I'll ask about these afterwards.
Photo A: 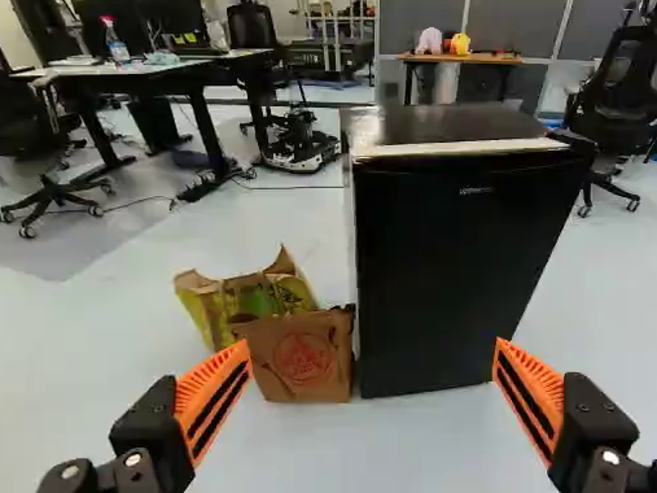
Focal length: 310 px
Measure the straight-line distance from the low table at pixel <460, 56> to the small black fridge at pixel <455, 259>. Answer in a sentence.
The low table at pixel <460, 56> and the small black fridge at pixel <455, 259> sit about 8.4 ft from each other.

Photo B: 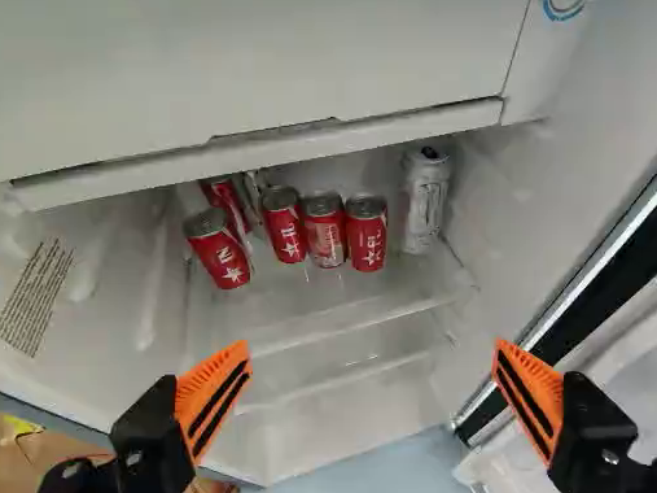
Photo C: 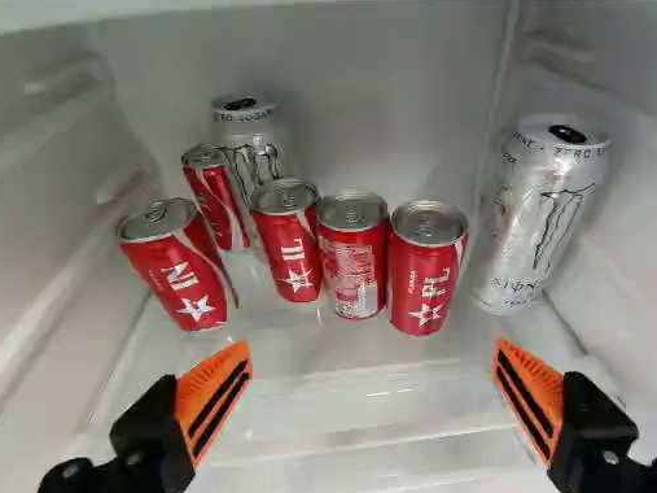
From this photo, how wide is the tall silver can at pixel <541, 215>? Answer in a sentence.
In reality, the tall silver can at pixel <541, 215> is 0.2 ft wide.

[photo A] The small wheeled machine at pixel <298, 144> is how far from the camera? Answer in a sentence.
The small wheeled machine at pixel <298, 144> lies at roughly 8.0 ft from the camera.

